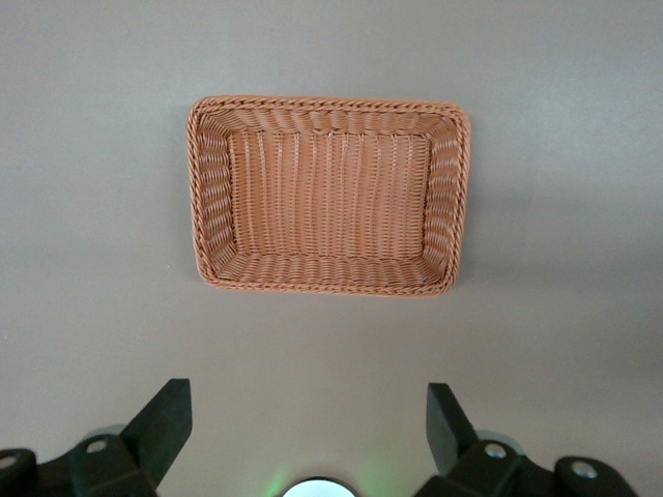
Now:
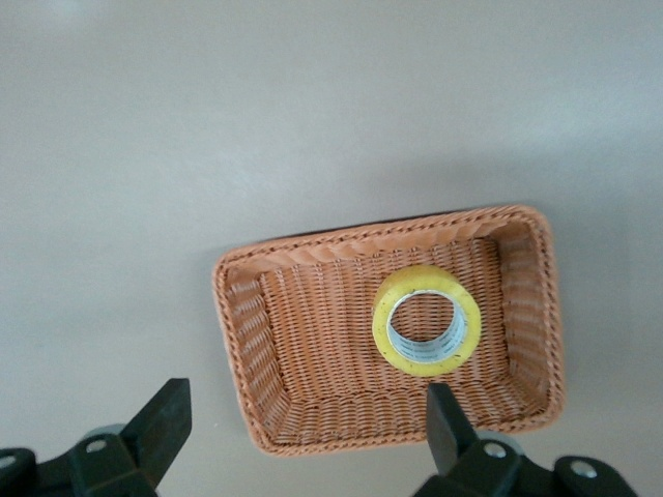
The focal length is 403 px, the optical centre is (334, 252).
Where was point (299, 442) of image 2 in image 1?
[238, 280]
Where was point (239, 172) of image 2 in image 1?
[225, 38]
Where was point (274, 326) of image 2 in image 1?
[233, 182]
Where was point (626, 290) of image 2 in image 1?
[526, 203]
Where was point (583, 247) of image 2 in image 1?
[500, 161]
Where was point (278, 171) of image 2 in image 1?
[258, 43]
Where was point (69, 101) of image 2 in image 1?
out of view
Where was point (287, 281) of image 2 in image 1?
[251, 143]
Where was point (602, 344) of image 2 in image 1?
[499, 246]
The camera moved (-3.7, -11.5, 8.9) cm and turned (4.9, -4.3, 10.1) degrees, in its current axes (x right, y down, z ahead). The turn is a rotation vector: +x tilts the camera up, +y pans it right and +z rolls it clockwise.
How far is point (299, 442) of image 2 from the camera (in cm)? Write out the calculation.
In image 1: (238, 280)
Lens distortion: small
With the camera's turn undone = (238, 280) rotated by (-4.9, 4.3, -10.1) degrees = (278, 328)
Shift in y = 328 - 442 = -114 px
Pixels from centre = 328 - 252 = 76 px
Depth = (focal length * move down - pixels from centre * move ahead) / shift = (403 * (-11.5) - 76 * 8.9) / (-114) = (-4634.5 - 676.4) / (-114) = -5310.9 / (-114) = 46.6 cm
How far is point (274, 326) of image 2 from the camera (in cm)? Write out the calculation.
In image 1: (233, 182)
Lens distortion: small
With the camera's turn undone = (233, 182) rotated by (-4.9, 4.3, -10.1) degrees = (258, 233)
Shift in y = 233 - 326 = -93 px
Pixels from centre = 233 - 252 = -19 px
Depth = (focal length * move down - pixels from centre * move ahead) / shift = (403 * (-11.5) - (-19) * 8.9) / (-93) = (-4634.5 - (-169.1)) / (-93) = -4465.4 / (-93) = 48.0 cm
